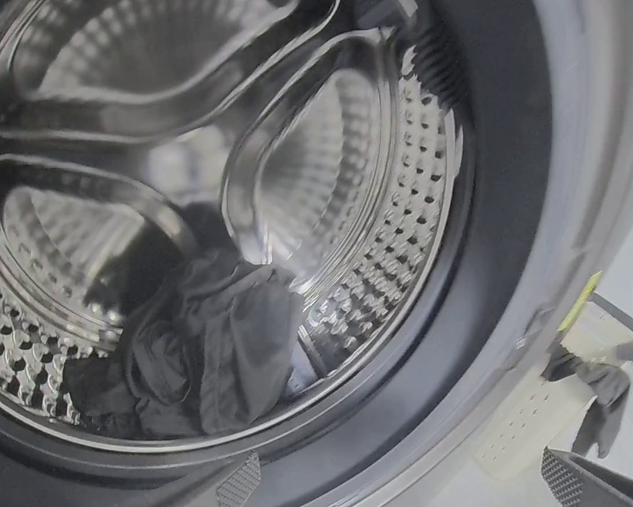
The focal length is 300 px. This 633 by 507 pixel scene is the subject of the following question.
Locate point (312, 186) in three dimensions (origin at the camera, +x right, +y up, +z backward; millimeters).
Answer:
(-6, 82, -376)

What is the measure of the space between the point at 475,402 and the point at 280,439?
15.8 cm

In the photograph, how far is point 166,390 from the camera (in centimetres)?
23.3

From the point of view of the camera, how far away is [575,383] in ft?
1.049

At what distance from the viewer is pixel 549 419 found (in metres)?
0.358

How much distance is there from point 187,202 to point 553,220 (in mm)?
336

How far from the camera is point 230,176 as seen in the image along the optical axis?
334 mm

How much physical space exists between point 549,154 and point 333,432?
0.735 feet

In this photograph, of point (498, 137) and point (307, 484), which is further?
point (307, 484)

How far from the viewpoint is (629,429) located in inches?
21.94

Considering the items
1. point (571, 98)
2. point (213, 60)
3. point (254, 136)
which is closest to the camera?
point (571, 98)

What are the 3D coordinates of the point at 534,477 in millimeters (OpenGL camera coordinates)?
(483, -514, -448)

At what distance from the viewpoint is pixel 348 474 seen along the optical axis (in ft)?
0.561

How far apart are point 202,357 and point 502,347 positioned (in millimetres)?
225

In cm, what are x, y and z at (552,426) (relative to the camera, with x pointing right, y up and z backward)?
(39.6, -29.4, -35.5)

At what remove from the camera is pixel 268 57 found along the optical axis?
0.296 meters

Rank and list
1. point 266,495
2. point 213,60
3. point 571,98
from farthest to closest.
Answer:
point 213,60 → point 266,495 → point 571,98

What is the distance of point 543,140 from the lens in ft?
0.304

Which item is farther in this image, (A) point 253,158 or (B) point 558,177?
(A) point 253,158

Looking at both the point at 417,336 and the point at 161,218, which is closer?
the point at 417,336

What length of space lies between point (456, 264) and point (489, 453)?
1.854 ft

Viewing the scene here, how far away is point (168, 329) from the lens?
0.261 meters
